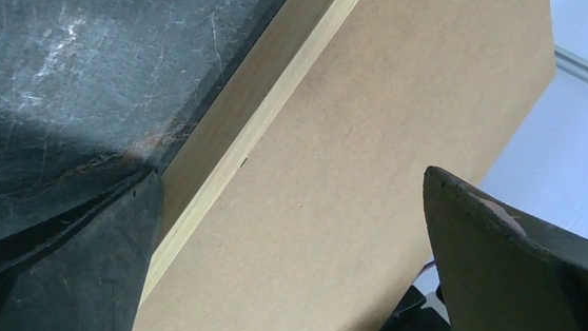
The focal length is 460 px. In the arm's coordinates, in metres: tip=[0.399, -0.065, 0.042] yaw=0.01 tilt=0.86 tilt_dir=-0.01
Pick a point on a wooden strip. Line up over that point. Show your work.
Wooden strip: pixel (279, 59)
Where the gripper would land: (248, 145)
Error right in the image: about 0.021 m
Error up in the image: about 0.023 m
Image right, in the arm's axes = (cos(yaw), sin(yaw)) = (cos(0.01), sin(0.01)) = (1.000, 0.010)
Image up, in the arm's axes = (-sin(yaw), cos(yaw)) = (-0.010, 1.000)
Move = error right * image right + error up * image up = 0.021 * (1.000, 0.010) + 0.023 * (-0.010, 1.000) = (0.021, 0.023) m
Goal = tip + move = (0.399, -0.065) + (0.021, 0.023) = (0.420, -0.042) m
Length of the move = sqrt(0.021^2 + 0.023^2) = 0.031 m
Lined up to begin with (within 0.02 m)? 0.031 >= 0.02, so no
